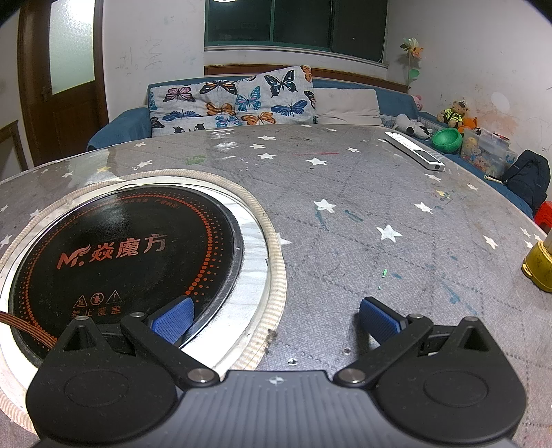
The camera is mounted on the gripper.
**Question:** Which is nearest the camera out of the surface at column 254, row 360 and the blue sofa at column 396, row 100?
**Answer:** The surface at column 254, row 360, it seems.

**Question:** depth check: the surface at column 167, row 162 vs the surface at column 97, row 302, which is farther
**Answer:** The farther one is the surface at column 167, row 162.

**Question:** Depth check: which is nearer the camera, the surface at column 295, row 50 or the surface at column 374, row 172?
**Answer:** The surface at column 374, row 172.

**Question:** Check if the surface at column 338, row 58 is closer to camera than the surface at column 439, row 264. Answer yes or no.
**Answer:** no

